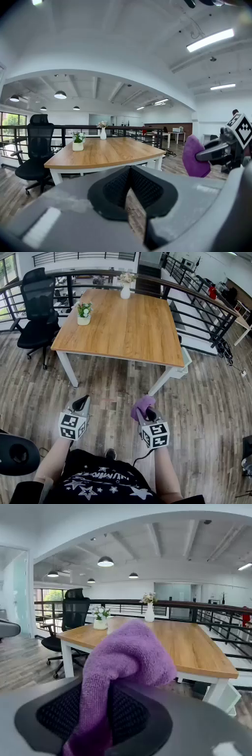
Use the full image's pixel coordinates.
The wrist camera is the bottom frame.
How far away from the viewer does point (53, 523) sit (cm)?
About 167cm

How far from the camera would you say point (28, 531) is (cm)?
About 164cm

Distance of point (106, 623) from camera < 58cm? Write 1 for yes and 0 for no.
0

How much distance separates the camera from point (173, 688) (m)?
About 1.36m

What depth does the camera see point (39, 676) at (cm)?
About 121cm

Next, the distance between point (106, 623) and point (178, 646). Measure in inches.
About 21in

